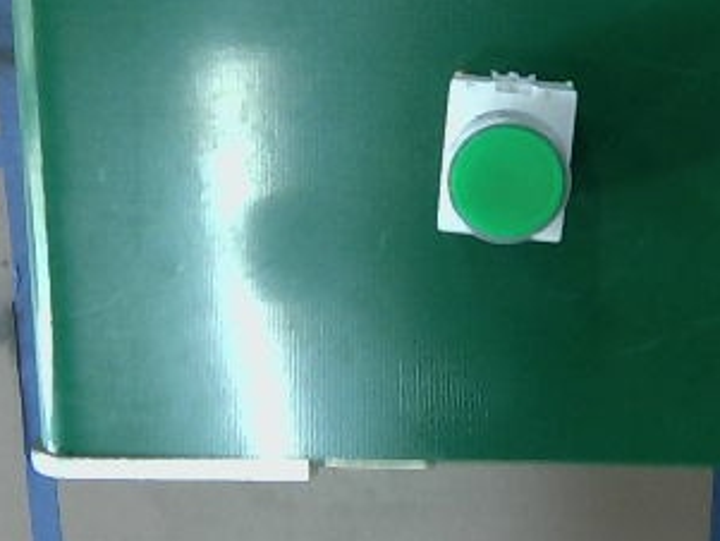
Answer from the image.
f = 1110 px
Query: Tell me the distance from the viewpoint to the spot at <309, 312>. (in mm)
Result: about 312 mm
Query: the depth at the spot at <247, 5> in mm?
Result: about 289 mm
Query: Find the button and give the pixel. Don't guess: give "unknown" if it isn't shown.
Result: <505, 166>
